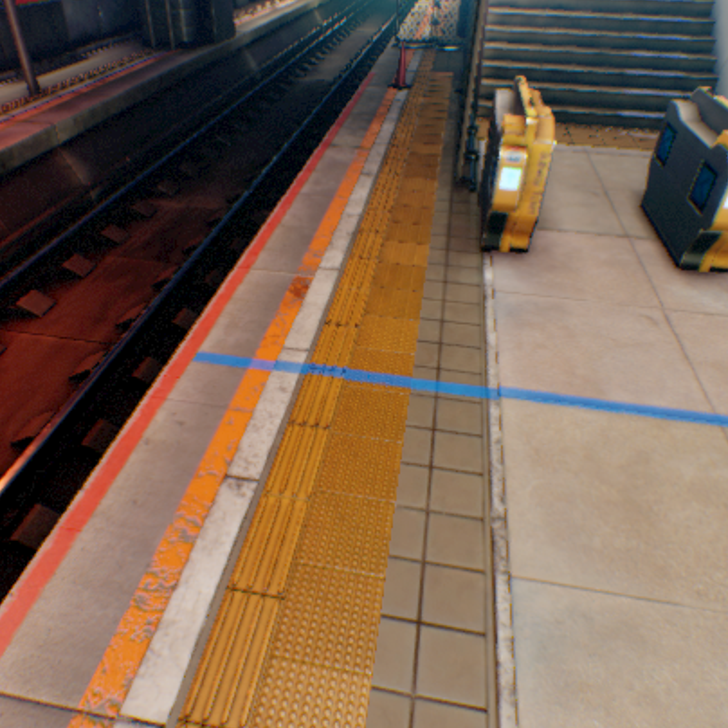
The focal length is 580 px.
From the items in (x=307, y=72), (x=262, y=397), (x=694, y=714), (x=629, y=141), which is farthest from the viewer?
(x=307, y=72)

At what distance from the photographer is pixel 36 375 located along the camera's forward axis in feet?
20.2

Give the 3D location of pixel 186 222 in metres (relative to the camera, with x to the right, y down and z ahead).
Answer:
(-2.95, -2.36, 9.32)

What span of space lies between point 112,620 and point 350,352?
2.52 metres

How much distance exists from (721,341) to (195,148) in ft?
33.8

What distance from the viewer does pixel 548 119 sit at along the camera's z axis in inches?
212

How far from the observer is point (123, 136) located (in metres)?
11.1

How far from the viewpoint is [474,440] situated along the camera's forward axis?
13.1ft

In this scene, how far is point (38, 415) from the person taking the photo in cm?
570

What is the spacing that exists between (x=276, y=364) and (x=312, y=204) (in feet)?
10.6

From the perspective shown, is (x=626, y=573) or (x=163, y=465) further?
(x=163, y=465)

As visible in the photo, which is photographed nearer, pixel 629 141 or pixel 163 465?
pixel 163 465

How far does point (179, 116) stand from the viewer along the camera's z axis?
13.1 meters

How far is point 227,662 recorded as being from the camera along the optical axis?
2.75 meters

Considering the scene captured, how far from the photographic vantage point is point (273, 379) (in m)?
4.39

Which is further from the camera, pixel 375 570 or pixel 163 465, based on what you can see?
pixel 163 465

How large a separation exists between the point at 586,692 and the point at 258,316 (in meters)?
3.60

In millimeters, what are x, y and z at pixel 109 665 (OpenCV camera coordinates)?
(-1205, 1412, 2729)

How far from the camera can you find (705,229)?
17.9 ft

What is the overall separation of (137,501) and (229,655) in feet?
3.74

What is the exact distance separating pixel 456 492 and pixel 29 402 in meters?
4.61

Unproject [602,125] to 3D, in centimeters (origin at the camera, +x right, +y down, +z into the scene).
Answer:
(412, -416, 999)

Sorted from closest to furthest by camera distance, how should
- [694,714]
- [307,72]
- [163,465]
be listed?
[694,714]
[163,465]
[307,72]
